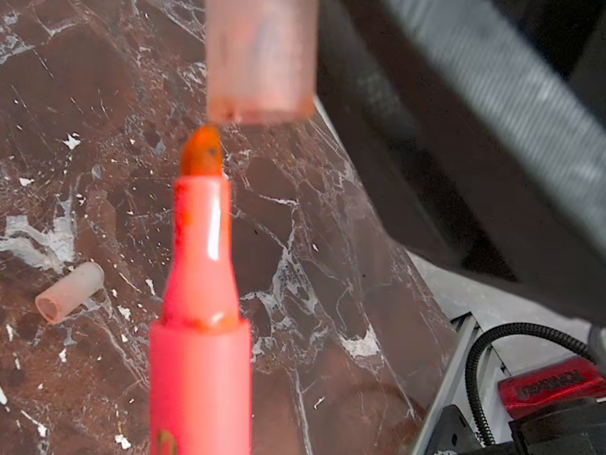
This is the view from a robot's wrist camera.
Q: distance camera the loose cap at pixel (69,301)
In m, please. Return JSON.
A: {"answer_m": 0.208}
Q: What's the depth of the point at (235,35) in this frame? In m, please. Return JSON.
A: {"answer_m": 0.063}
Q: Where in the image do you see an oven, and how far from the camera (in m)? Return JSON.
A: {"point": null, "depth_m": null}
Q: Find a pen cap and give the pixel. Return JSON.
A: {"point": [259, 14]}
